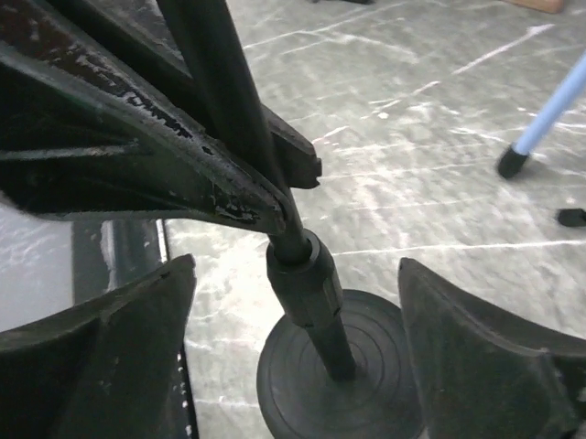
In camera coordinates, the spot at pixel x=468, y=158 has a depth of 13.3 inches.
Of the spot at pixel x=555, y=103 and the spot at pixel x=35, y=108, the one sitting further away is the spot at pixel x=555, y=103.
The Euclidean distance from the spot at pixel x=37, y=233 to the spot at pixel x=214, y=263 measures 10.4 inches.
In the depth comparison of the spot at pixel x=214, y=263 and the spot at pixel x=37, y=233, the closer one is the spot at pixel x=214, y=263.
The spot at pixel x=137, y=116 lies at a distance from the spot at pixel x=468, y=158 of about 12.5 inches.
From the lens, the spot at pixel x=137, y=116 is about 3.3 inches away.
The depth of the spot at pixel x=32, y=104 is 4.0 inches.
